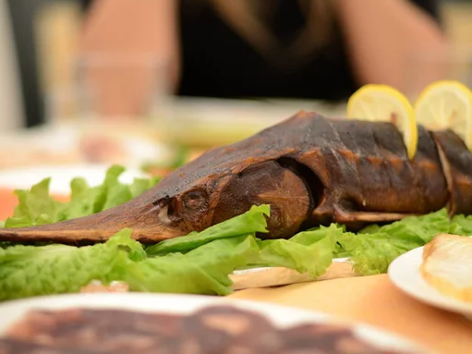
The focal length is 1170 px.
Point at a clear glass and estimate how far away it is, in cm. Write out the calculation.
Position in the image: (111, 104)
Edges: (78, 138), (159, 58)
Size in pixels = √((159 − 78)² + (138 − 58)²) = 114 px
Actual size ≈ 11.7 cm
Distance = focal length × actual size ÷ size in pixels = 1170 × 11.7 ÷ 114 = 120.1 cm
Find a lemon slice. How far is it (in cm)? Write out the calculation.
Position in the image: (385, 111)
Edges: (355, 91), (417, 134)
Size in pixels = √((417 − 355)² + (134 − 91)²) = 75 px
Actual size ≈ 5.2 cm
Distance = focal length × actual size ÷ size in pixels = 1170 × 5.2 ÷ 75 = 81.1 cm
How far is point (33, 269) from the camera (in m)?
0.638
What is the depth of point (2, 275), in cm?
63.8
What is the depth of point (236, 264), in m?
0.660
